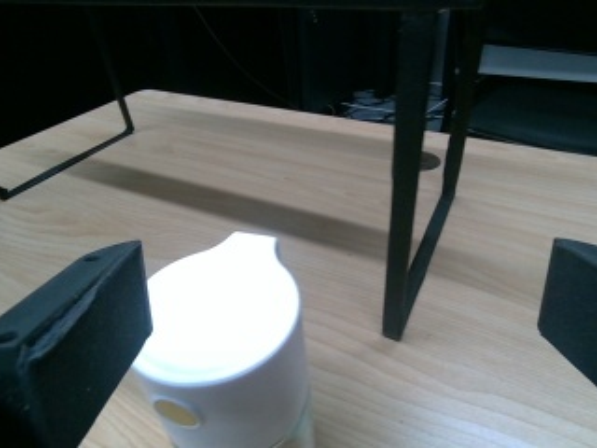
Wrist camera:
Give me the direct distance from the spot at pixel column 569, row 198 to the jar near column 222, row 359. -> Somewhere around 0.370 meters.
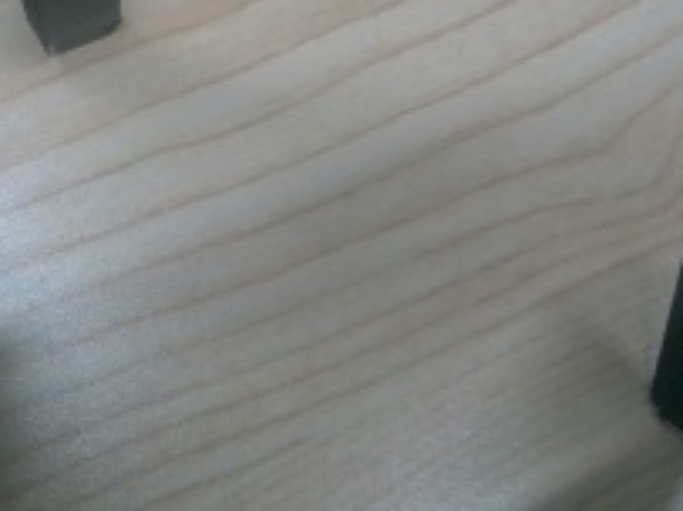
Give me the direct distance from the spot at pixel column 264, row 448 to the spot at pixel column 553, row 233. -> Somewhere around 0.069 meters.
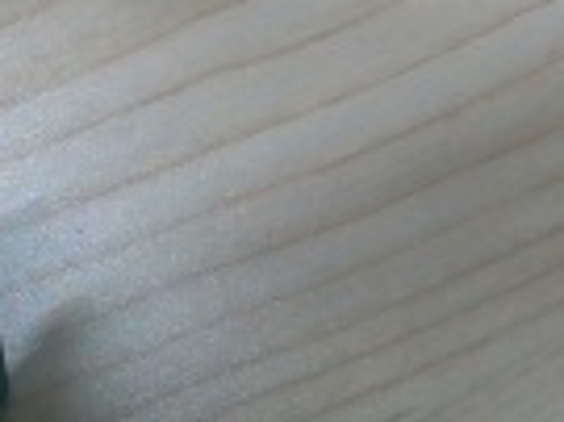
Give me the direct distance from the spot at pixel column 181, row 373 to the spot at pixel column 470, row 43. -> Somewhere around 0.070 meters.
